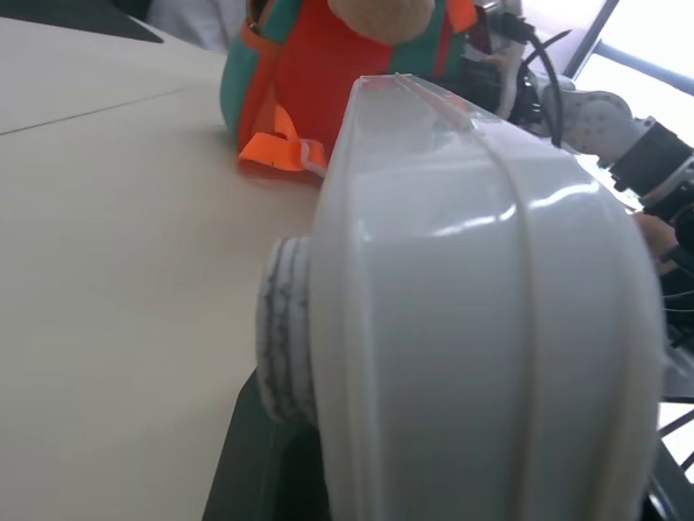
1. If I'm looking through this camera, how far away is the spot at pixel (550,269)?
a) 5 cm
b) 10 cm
a
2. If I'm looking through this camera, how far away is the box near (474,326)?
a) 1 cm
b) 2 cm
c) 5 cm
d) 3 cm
c
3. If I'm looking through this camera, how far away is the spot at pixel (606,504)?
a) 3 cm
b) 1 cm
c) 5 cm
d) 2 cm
c
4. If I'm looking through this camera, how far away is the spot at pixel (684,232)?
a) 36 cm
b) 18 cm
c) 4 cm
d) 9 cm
a
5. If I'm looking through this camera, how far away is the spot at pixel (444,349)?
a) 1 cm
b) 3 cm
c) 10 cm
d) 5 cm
d
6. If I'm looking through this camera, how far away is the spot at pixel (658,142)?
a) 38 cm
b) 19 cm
a
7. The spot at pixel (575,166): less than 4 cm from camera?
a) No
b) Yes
a
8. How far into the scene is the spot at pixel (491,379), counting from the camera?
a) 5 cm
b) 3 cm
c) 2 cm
a
